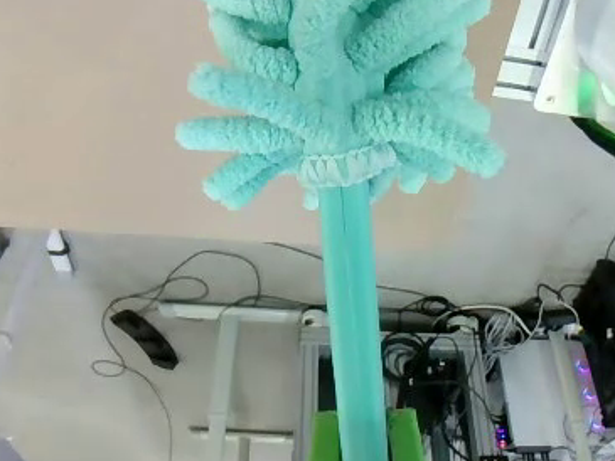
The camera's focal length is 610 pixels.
So how far is the surface at x=265, y=69 from the surface at x=17, y=120 (m)? Answer in a sentence.
Answer:
The 3D distance between the surface at x=265, y=69 and the surface at x=17, y=120 comes to 0.41 m.
Estimate the distance from the camera to the surface at x=376, y=170. Answer in m. Answer in a sentence.
Answer:
The camera depth at the surface at x=376, y=170 is 0.11 m.
What's nearer the camera in this picture, the surface at x=265, y=69 or the surface at x=511, y=360? Answer in a sentence.
Answer:
Between the surface at x=265, y=69 and the surface at x=511, y=360, the one more in the foreground is the surface at x=265, y=69.
depth of the surface at x=17, y=120
Answer in m. Answer in a sentence.
Answer:
The distance between the lens and the surface at x=17, y=120 is 0.44 m.
How far is the surface at x=74, y=434 from where the picture was taken (m)? Answer in a sentence.
Answer:
The camera is separated from the surface at x=74, y=434 by 2.90 m.
